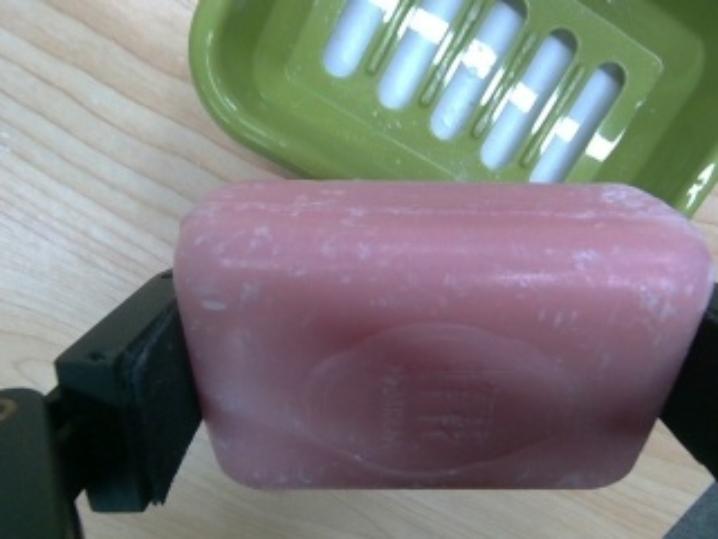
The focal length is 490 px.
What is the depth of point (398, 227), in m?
0.061
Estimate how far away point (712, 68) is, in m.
0.129
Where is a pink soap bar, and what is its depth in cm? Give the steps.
Position in the image: (438, 329)
Opposite edges: (187, 333), (694, 333)
Size in the image = 694 − 187 = 507 px
Physical size ≈ 6.9 cm
Distance = focal length × physical size ÷ size in the image = 490 × 6.9 ÷ 507 = 6.7 cm
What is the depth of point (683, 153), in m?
0.129
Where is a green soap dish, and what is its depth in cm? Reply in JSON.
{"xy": [494, 90], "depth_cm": 14.0}
